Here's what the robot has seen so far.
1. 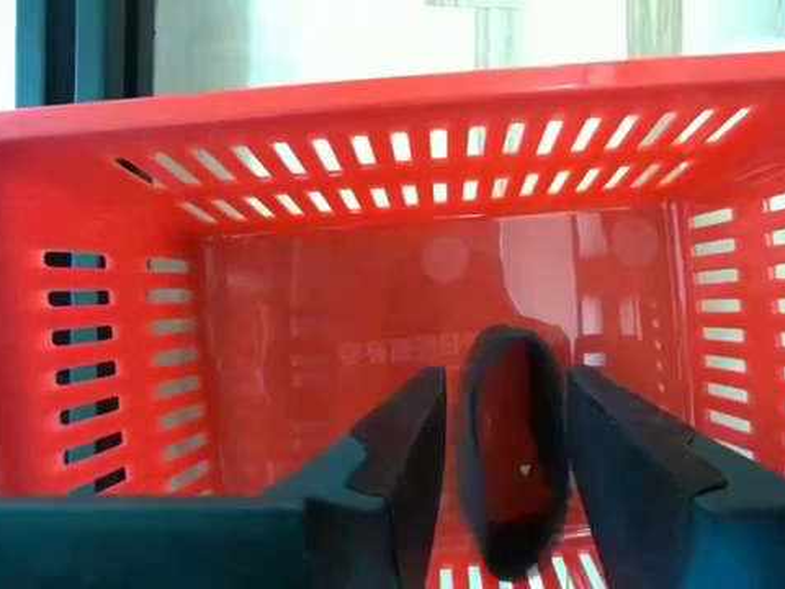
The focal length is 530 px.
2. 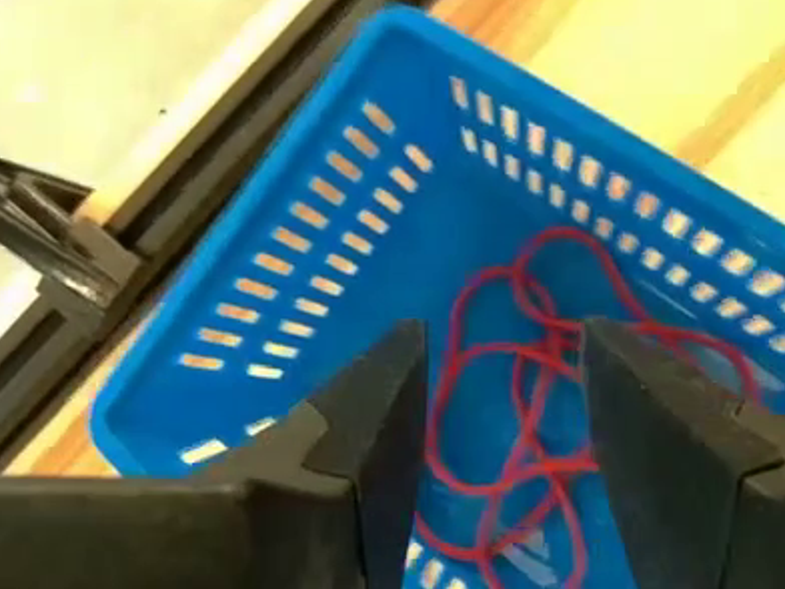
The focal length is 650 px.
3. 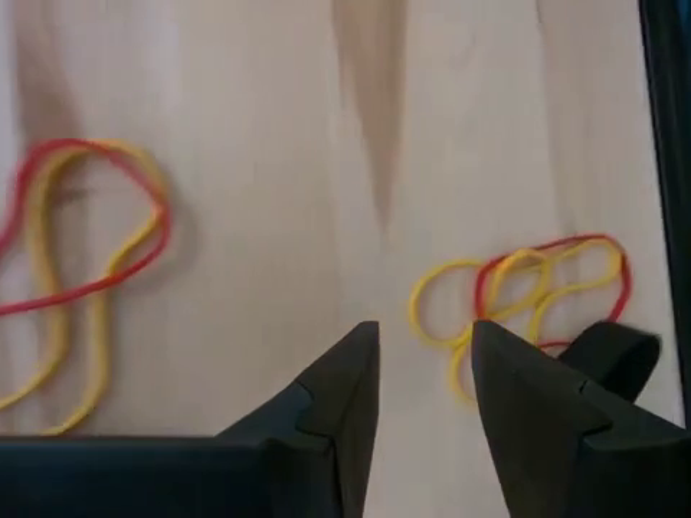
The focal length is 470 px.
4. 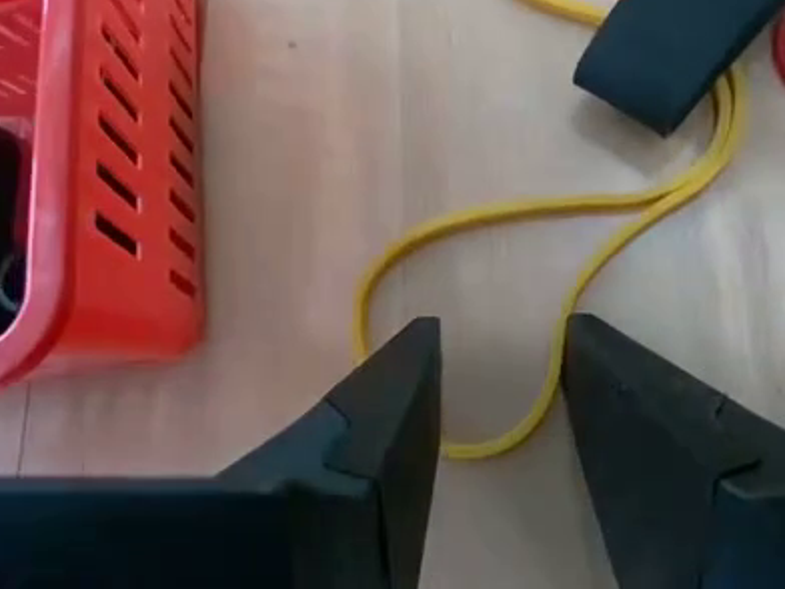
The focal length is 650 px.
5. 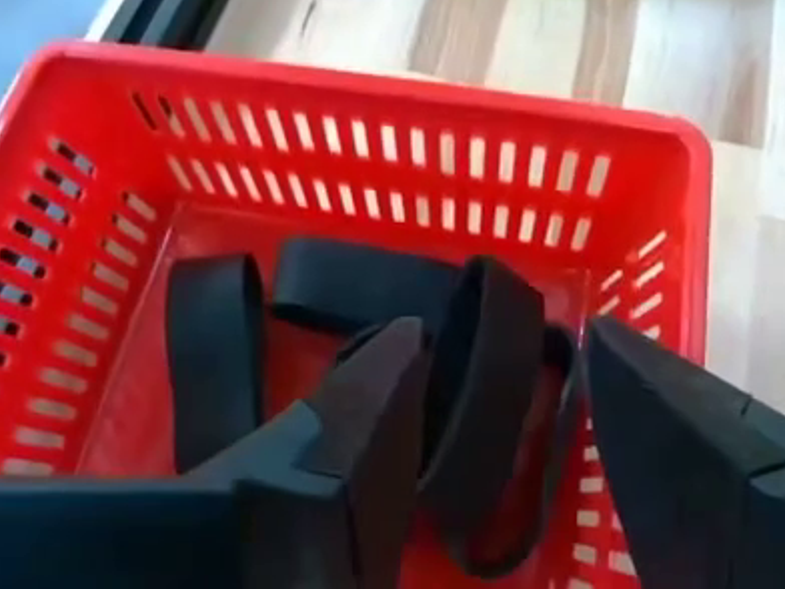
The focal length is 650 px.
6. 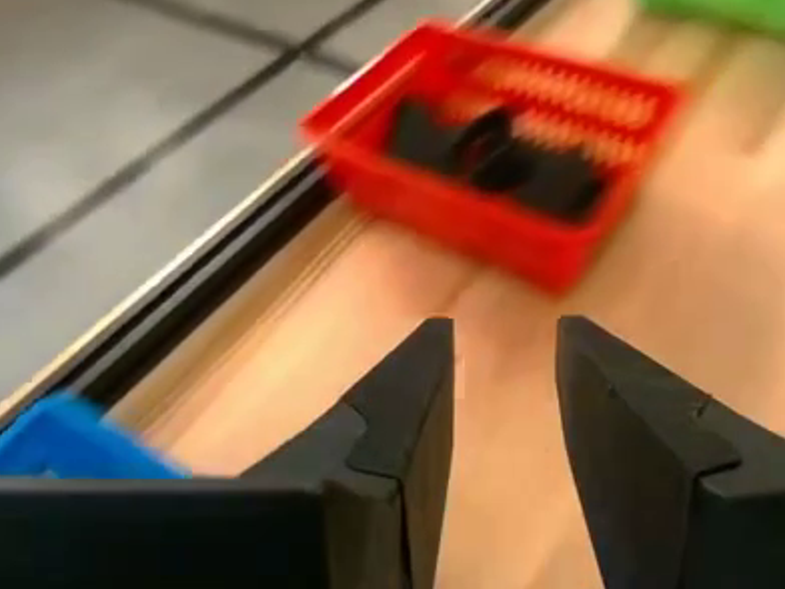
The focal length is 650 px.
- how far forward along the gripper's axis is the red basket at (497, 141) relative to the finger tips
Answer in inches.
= 8.8
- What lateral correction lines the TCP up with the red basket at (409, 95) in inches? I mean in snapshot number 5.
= left by 0.8
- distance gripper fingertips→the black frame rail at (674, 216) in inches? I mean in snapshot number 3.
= 5.9
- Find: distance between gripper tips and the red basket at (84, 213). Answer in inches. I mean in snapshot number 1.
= 3.5
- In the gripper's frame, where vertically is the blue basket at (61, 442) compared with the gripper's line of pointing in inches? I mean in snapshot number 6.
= down by 3.3
